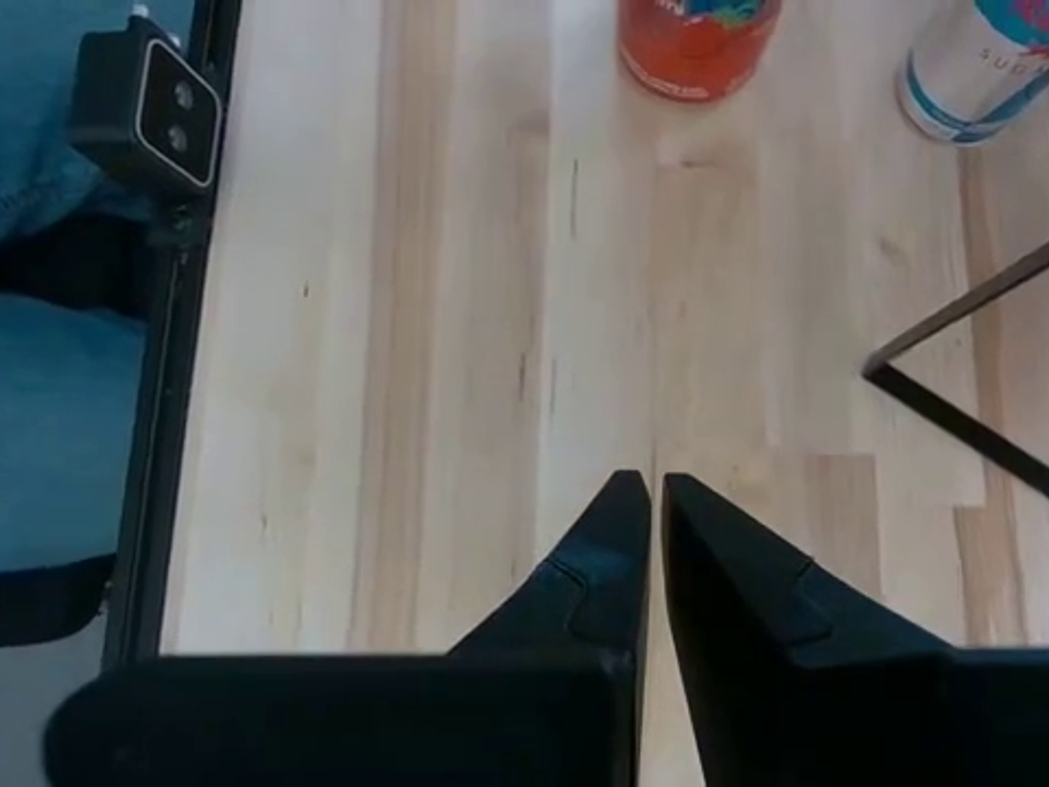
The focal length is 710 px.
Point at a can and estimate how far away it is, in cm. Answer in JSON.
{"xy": [696, 42], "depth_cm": 26.6}
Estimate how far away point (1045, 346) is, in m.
0.29
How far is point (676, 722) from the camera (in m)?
0.27
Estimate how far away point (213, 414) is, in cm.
28.4
